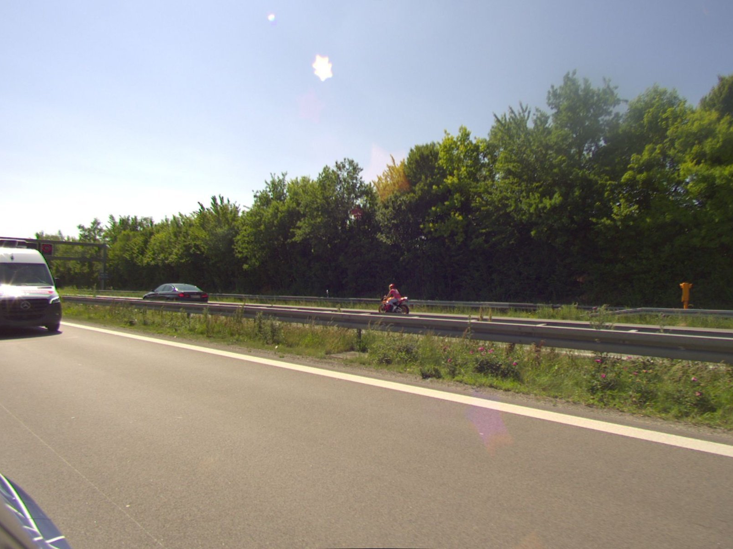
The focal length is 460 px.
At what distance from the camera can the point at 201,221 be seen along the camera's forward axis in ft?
184

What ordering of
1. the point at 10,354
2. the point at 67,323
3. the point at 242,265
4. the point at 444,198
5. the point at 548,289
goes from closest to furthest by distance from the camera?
the point at 10,354, the point at 67,323, the point at 548,289, the point at 444,198, the point at 242,265

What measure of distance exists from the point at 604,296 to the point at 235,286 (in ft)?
137

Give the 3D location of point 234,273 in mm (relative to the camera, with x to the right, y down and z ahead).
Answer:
(-15542, -76, 54382)

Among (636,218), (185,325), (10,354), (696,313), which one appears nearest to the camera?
(10,354)

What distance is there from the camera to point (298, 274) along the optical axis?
4528 cm

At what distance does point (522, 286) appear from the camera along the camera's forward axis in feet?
99.3

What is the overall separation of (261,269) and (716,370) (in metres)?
47.1

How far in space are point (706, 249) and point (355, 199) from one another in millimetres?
25773

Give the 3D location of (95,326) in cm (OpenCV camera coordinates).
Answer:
(-931, 176, 1604)

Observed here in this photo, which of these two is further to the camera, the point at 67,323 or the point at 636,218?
the point at 636,218

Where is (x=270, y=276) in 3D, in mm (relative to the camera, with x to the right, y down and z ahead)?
(-10131, 188, 48438)

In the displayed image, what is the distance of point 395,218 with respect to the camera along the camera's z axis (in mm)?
35378

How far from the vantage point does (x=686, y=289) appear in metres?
24.5

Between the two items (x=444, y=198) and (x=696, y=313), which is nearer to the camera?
(x=696, y=313)

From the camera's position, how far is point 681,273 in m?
23.9

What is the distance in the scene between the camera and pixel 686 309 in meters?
21.3

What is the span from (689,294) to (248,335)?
77.2 feet

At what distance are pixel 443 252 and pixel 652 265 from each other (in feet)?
44.1

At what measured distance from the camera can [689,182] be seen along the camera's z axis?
26.0m

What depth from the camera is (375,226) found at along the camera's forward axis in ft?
125

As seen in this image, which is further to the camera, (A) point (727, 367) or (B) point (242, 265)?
(B) point (242, 265)

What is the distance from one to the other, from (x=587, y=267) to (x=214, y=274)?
43879 mm
